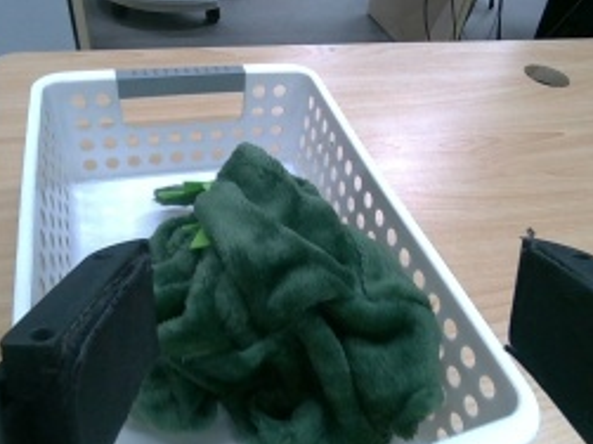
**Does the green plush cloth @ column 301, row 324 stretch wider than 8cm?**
yep

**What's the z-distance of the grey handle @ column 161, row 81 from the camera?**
It's roughly 31.2cm from the lens.

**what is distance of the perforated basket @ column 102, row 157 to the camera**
Maybe 33.4cm.

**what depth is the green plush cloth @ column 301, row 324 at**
Roughly 20.9cm.

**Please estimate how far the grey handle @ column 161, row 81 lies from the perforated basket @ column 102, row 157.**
Roughly 6.5cm in a straight line.

